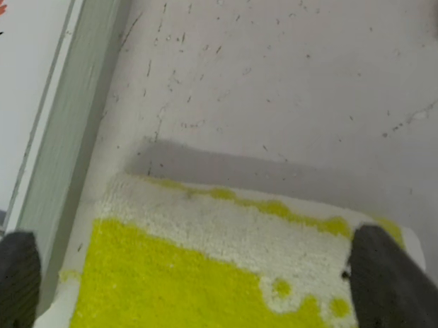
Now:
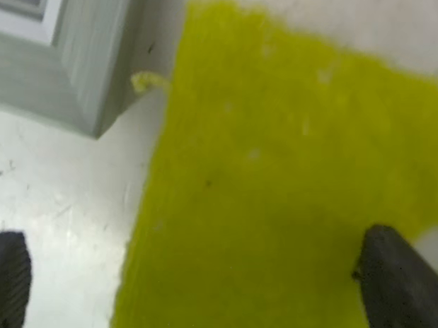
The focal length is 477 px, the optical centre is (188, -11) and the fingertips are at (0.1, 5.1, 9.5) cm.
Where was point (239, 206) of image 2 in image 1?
out of view
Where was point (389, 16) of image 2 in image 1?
[208, 224]
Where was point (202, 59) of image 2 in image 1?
[99, 260]
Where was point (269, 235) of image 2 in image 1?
out of view
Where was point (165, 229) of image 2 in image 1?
out of view
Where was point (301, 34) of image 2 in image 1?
[156, 239]
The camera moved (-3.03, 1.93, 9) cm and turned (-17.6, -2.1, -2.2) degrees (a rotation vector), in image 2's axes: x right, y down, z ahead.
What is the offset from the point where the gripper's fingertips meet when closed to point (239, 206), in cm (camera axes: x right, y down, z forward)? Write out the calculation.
In image 1: out of view, so can't triangulate
Depth ≈ 10.0 cm
Right of the camera ≈ 1.1 cm
Down from the camera ≈ 4.3 cm
From the fingertips = (right, down, depth) - fingertips = (1.1, 4.3, 10.0) - (0.1, 5.1, 9.5) = (1.0, -0.8, 0.5) cm
Would closing now pinch that exact spot? maybe
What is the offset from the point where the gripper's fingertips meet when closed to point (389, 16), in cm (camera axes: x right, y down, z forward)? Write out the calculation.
In image 1: (208, 224)
Lens distortion: small
With the camera's turn undone = (208, 224) rotated by (17.6, 2.1, 2.2) degrees = (217, 62)
Parallax in x = 217 - 389 = -172 px
Pixels from centre = 217 - 188 = 29 px
Depth = (focal length × move right - pixels from centre × move ahead) / parallax = (477 × (-3.03) - 29 × 9) / (-172) = (-1445.31 - 261) / (-172) = -1706.31 / (-172) = 9.9 cm
Right of the camera = (x - centre x) × depth / focal length = (389 - 188) × 9.9 / 477 = 4.2 cm
Down from the camera = (y - centre y) × depth / focal length = (16 - (-11)) × 9.9 / 477 = 0.6 cm
From the fingertips = (right, down, depth) - fingertips = (4.2, 0.6, 9.9) - (0.1, 5.1, 9.5) = (4.1, -4.5, 0.4) cm
Would closing now pinch that exact spot? no
